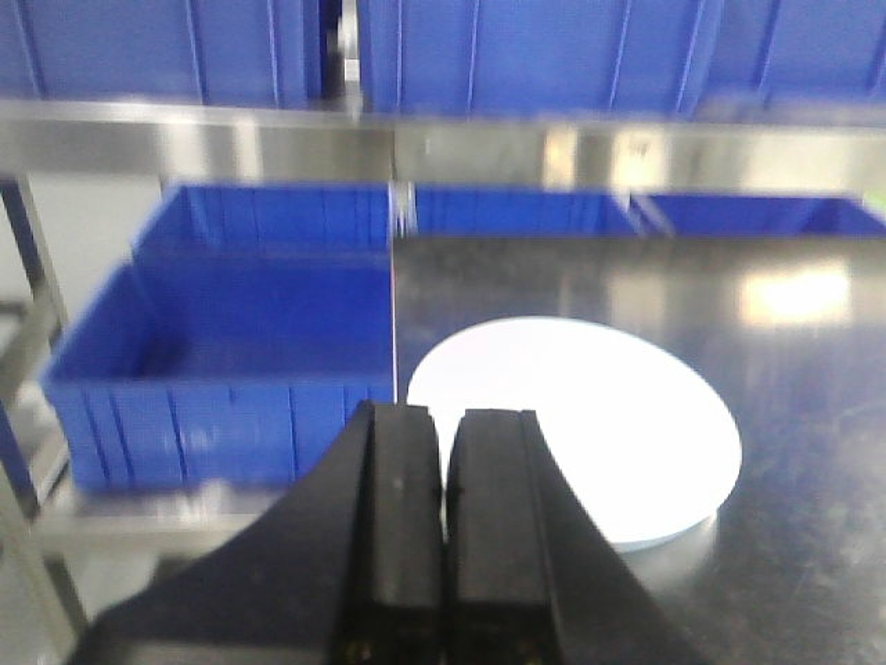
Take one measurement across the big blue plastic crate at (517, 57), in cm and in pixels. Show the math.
Actual size: about 30.9 cm
Edge pixels: (362, 57), (710, 57)
Size in pixels = 710 - 362 = 348 px
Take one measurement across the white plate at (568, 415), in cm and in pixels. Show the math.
Actual size: about 18.1 cm
Edge pixels: (429, 353), (731, 489)
Size in pixels = sqrt((731 - 429)^2 + (489 - 353)^2) = 331 px
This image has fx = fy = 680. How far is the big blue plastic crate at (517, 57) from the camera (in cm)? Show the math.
Depth = focal length * actual size / size in pixels = 680 * 30.9 / 348 = 60.4 cm
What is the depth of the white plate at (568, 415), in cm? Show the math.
Depth = focal length * actual size / size in pixels = 680 * 18.1 / 331 = 37.2 cm
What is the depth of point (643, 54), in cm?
60.7
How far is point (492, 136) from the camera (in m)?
0.568
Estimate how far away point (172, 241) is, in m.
1.246
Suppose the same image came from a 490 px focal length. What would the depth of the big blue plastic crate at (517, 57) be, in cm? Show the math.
Depth = focal length * actual size / size in pixels = 490 * 30.9 / 348 = 43.5 cm
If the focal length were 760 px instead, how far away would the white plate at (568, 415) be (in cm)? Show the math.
Depth = focal length * actual size / size in pixels = 760 * 18.1 / 331 = 41.6 cm
